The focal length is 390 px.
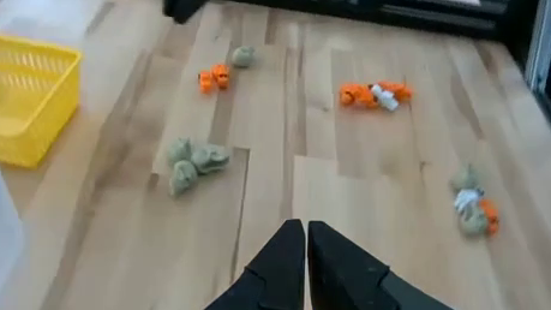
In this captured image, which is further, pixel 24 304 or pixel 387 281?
pixel 24 304

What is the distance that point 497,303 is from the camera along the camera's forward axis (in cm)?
31.3

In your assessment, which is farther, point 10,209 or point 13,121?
point 13,121

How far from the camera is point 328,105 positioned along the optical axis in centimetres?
44.7

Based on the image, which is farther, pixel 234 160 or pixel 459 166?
pixel 459 166

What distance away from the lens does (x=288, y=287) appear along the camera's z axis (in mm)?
67

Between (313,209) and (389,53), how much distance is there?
0.290 meters

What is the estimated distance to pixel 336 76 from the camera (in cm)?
48.4

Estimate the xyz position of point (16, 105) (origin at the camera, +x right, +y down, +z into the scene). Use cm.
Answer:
(-25.6, -4.9, 38.0)

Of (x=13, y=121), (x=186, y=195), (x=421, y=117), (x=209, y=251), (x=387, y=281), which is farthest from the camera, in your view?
(x=421, y=117)

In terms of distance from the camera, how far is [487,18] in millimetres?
602

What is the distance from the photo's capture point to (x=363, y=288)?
0.067m

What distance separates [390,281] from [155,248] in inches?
10.50

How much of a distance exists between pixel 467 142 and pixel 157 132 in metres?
0.336

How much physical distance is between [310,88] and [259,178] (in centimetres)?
15.1

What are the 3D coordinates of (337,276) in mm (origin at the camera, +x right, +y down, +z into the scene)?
(12, 23, 73)

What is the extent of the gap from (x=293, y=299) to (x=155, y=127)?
0.351 m

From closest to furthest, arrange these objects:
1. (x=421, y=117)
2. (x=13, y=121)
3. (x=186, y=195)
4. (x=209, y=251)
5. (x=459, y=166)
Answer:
1. (x=209, y=251)
2. (x=186, y=195)
3. (x=13, y=121)
4. (x=459, y=166)
5. (x=421, y=117)

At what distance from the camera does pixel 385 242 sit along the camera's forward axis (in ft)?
1.109

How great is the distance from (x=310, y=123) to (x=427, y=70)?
20.7 cm

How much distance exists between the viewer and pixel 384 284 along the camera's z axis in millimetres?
68

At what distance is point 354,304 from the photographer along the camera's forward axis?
6.4 cm

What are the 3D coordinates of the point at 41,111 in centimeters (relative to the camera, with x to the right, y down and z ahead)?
(-18.9, -3.5, 31.1)
